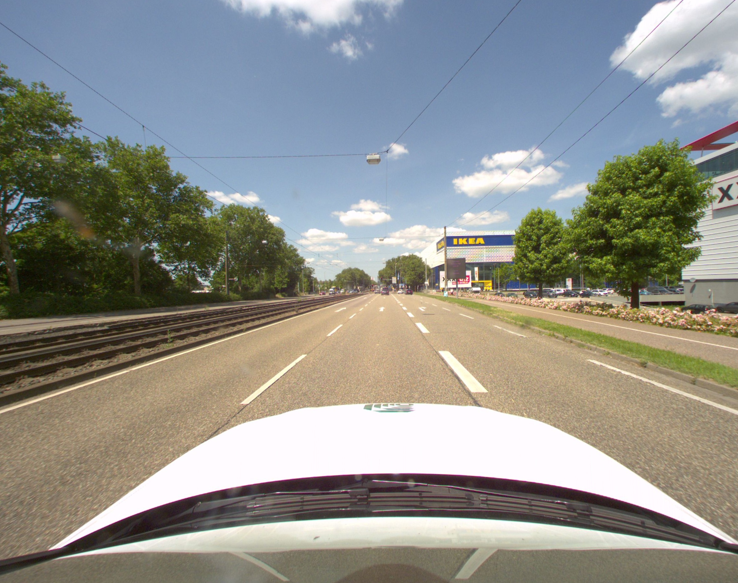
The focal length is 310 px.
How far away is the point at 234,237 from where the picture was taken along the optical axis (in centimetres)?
5234

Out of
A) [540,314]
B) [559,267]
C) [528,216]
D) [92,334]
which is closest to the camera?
[92,334]

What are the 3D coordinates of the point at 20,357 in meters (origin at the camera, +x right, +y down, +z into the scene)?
(-8.31, 1.55, 7.81)

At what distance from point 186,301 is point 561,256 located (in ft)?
133

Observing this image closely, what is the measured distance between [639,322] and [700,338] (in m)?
4.27

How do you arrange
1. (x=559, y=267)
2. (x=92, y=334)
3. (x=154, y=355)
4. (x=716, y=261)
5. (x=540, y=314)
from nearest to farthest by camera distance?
(x=154, y=355), (x=92, y=334), (x=540, y=314), (x=559, y=267), (x=716, y=261)

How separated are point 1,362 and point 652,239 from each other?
793 inches

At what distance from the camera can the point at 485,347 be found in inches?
301

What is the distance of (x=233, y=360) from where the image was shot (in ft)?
22.0

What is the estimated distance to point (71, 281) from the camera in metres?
26.8

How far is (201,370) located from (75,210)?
25.1 metres

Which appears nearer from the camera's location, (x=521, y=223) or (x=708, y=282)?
(x=521, y=223)

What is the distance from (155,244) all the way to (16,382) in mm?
39683

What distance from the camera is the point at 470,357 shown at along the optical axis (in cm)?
652

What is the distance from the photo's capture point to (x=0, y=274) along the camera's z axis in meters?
23.3

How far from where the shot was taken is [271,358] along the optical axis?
6.96 metres

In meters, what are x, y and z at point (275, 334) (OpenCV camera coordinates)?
(-3.21, 1.46, 10.84)

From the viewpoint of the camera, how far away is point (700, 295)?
51996 millimetres

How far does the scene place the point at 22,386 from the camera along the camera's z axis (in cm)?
538

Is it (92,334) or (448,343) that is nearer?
(448,343)

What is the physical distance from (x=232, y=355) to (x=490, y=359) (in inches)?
230

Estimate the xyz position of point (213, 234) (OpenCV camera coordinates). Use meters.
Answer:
(-16.17, -5.91, 32.84)

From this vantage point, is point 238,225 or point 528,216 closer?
point 528,216
